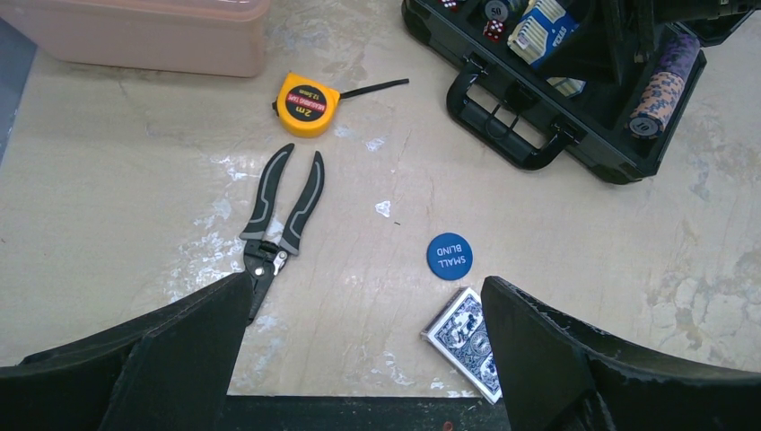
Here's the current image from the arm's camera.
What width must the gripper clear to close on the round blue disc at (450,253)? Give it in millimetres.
48 millimetres
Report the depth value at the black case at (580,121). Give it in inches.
16.0 inches
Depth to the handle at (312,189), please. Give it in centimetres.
37.5 centimetres
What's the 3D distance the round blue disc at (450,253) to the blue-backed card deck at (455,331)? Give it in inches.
3.1 inches
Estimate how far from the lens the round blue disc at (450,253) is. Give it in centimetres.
39.9 centimetres
